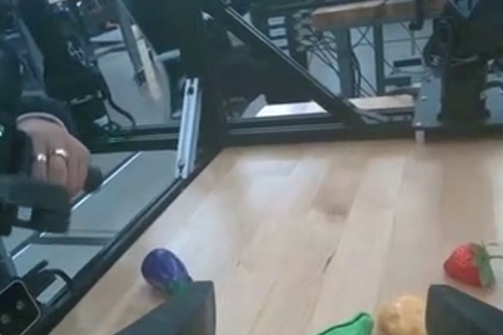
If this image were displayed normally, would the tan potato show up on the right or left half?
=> right
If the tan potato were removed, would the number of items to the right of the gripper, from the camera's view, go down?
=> yes
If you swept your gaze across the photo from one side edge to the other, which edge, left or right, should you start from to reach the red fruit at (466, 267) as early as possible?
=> right
